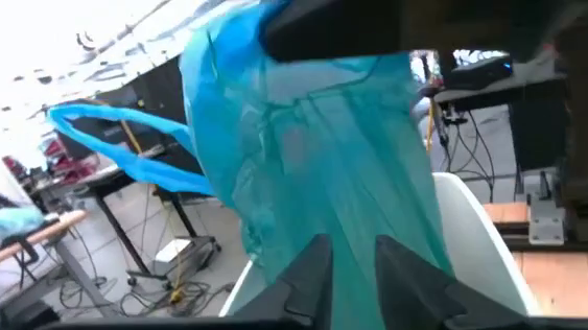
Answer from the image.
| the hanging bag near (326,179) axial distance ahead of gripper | 3.3 centimetres |
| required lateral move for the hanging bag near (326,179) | Left |
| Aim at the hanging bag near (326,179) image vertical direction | Up |
